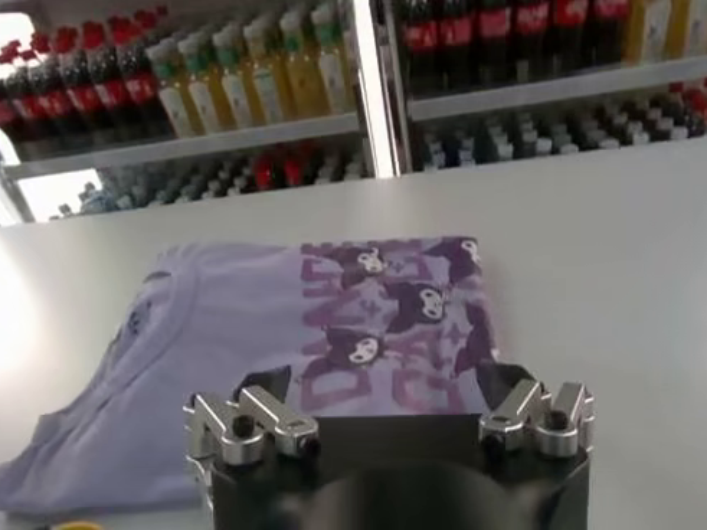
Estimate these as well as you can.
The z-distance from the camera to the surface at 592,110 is 45.8 inches.
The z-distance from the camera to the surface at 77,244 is 21.2 inches.
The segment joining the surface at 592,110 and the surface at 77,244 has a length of 45.4 inches.
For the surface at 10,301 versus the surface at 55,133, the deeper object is the surface at 55,133.
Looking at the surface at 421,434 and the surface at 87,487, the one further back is the surface at 87,487.
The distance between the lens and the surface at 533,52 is 36.5 inches.
